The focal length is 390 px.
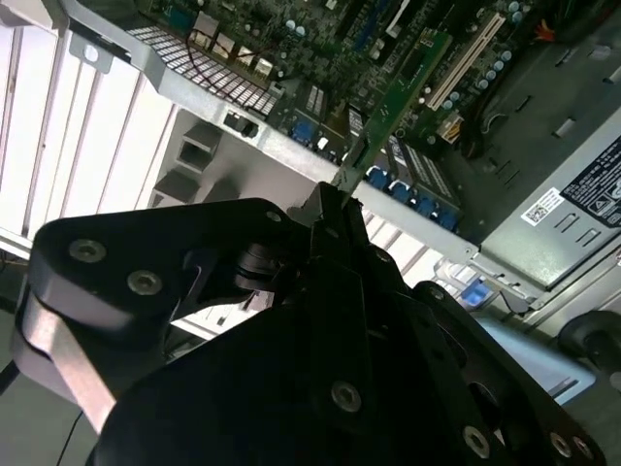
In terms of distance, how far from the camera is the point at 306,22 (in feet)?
1.062

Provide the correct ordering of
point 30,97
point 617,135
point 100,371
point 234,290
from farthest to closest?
point 30,97 > point 617,135 > point 234,290 > point 100,371

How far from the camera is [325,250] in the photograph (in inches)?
4.27

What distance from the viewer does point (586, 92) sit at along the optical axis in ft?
0.773

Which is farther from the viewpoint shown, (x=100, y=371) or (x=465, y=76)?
(x=465, y=76)

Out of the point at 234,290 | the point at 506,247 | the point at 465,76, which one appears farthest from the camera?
the point at 465,76

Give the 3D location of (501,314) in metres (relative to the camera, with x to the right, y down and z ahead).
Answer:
(0.250, 0.108, 0.497)

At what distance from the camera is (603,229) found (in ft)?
0.798

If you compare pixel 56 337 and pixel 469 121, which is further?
pixel 469 121

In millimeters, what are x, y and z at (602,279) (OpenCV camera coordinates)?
(353, 58, 458)

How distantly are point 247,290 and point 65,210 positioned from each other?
1.504ft

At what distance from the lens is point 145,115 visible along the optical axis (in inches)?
15.58

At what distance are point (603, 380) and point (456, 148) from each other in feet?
1.336

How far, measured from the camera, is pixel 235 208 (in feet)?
0.355

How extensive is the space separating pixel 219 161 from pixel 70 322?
359mm

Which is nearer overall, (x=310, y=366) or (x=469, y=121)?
(x=310, y=366)

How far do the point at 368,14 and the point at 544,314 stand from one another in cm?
42.5

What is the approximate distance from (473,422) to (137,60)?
241 mm

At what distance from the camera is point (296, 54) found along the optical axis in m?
0.338

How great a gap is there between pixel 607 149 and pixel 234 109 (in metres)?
0.215

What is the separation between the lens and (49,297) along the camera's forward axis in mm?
67

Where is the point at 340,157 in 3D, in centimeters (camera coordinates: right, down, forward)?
(2.1, -5.0, 26.2)

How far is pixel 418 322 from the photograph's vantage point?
90mm
